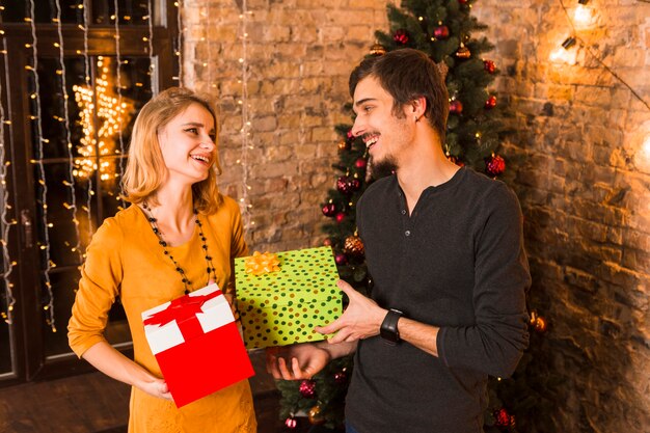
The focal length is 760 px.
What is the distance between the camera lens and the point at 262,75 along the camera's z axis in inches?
185

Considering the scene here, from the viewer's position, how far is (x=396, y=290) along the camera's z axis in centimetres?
202

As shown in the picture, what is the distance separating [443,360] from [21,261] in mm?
3328

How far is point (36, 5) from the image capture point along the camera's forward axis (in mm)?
4211

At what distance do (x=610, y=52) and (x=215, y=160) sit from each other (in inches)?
84.5

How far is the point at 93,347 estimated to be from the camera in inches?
86.6

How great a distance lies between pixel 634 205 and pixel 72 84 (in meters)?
3.14

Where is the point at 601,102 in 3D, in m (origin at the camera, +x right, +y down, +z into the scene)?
(1.35, -0.56, 3.68)

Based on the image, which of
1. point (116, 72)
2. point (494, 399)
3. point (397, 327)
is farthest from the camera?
point (116, 72)

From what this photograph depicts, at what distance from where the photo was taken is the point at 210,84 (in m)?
4.57

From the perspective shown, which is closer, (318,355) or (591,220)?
(318,355)

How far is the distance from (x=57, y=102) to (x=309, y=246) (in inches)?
72.3

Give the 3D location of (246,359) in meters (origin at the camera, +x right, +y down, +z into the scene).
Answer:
(-0.21, 0.39, 2.05)

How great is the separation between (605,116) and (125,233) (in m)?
2.47

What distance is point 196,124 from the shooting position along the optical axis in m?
2.37

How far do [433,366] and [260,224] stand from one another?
304 cm

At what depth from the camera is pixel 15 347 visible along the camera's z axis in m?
4.54

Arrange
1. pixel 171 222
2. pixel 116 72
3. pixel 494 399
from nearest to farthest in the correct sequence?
pixel 171 222
pixel 494 399
pixel 116 72

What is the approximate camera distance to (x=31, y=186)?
4398 mm

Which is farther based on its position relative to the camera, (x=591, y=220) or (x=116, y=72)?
(x=116, y=72)

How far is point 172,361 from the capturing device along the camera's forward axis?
2.01 meters

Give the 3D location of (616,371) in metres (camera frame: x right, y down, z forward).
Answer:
(1.42, 0.76, 3.70)

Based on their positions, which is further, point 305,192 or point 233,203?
point 305,192
